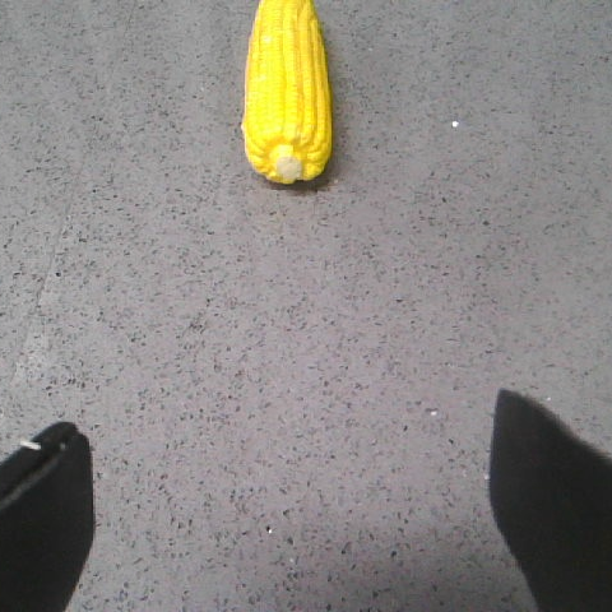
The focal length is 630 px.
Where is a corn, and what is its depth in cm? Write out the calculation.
Location: (288, 96)
Opposite edges: (245, 91), (330, 91)
Apparent size = 330 − 245 = 85 px
Real size ≈ 4.9 cm
Depth = focal length × real size ÷ apparent size = 630 × 4.9 ÷ 85 = 36.3 cm
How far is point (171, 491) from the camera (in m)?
0.270
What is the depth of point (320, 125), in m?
0.343
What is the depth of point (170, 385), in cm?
29.8
